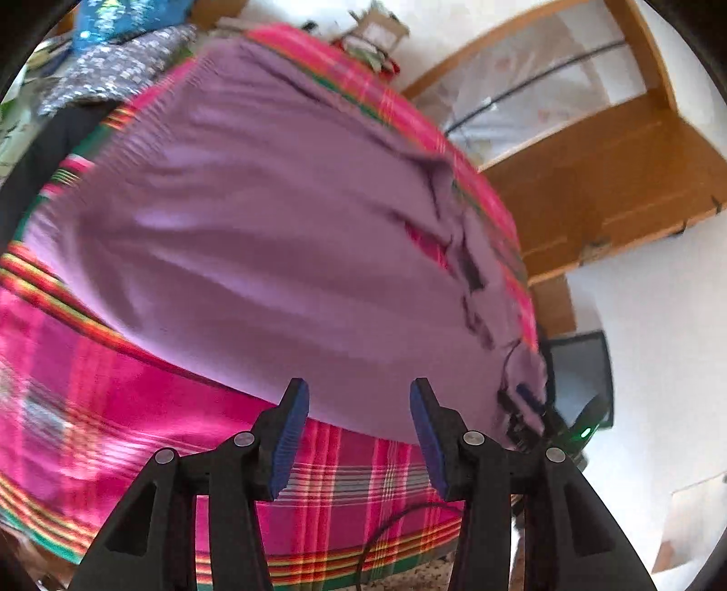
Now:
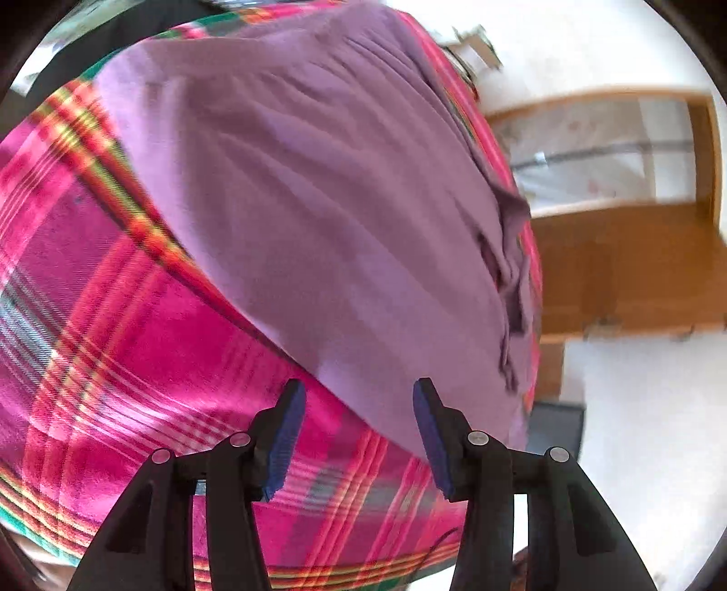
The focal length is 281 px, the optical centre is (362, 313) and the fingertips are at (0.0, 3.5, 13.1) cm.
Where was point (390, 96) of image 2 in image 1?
[264, 131]
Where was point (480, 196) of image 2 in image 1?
[392, 174]
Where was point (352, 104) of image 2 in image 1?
[214, 161]
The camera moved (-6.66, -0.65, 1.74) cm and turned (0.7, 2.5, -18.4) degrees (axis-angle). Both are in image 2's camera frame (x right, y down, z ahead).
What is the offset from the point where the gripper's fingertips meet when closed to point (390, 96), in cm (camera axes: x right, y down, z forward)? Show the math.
Match in image 1: (264, 131)
Lens distortion: too large to triangulate
Depth by eye ≈ 16.7 cm
Right of the camera ≈ 2.1 cm
Down from the camera ≈ -16.6 cm
Offset = (right, down, depth) - fingertips = (2.1, -16.6, 16.7) - (0.0, 3.5, 13.1) = (2.1, -20.1, 3.6) cm
Would closing now pinch that exact spot? no
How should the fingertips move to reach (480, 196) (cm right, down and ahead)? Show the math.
Match in image 1: (392, 174)
Lens distortion: too large to triangulate
Depth by eye ≈ 27.9 cm
Right of the camera ≈ 13.4 cm
Down from the camera ≈ -13.3 cm
Offset = (right, down, depth) - fingertips = (13.4, -13.3, 27.9) - (0.0, 3.5, 13.1) = (13.4, -16.8, 14.8) cm
Would closing now pinch that exact spot? no
